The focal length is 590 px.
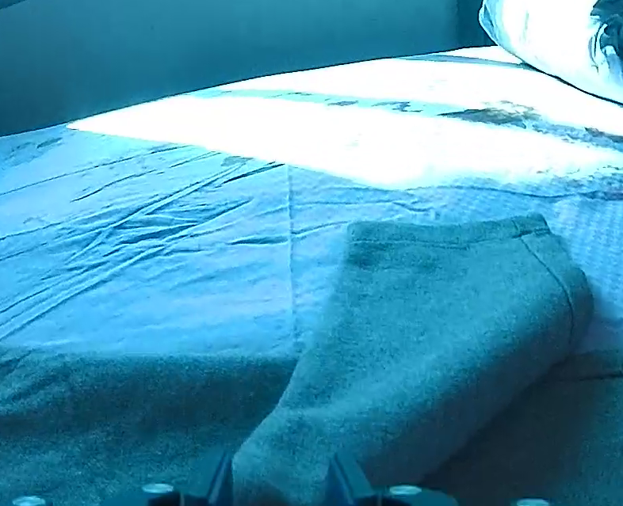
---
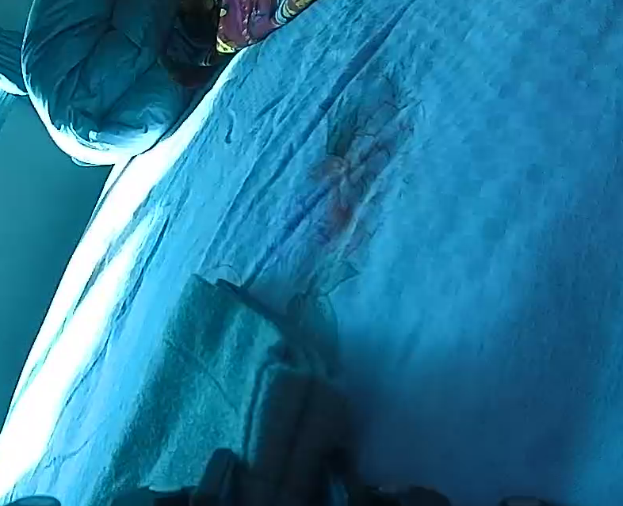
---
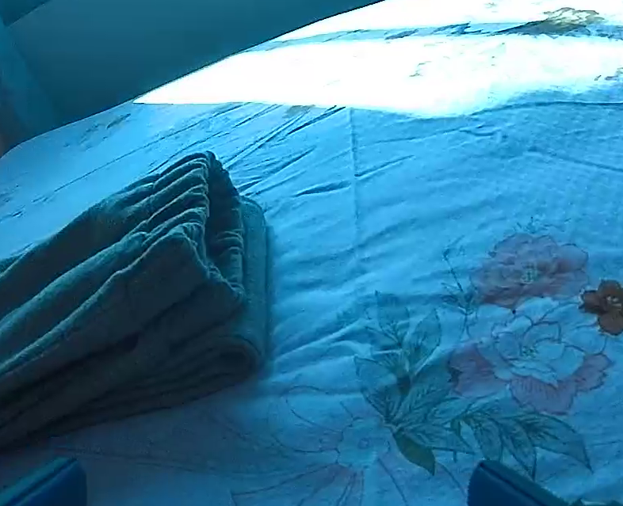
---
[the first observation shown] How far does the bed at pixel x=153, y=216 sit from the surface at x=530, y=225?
334 mm
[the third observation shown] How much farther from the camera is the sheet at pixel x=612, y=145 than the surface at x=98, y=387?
56 mm
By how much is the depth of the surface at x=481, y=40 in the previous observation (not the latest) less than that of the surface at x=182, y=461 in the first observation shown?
49 mm
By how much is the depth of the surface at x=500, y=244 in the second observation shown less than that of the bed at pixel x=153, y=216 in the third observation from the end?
402 mm
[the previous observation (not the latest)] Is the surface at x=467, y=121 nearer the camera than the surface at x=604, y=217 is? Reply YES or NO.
NO
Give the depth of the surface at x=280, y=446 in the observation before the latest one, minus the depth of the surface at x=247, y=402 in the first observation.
-138 mm
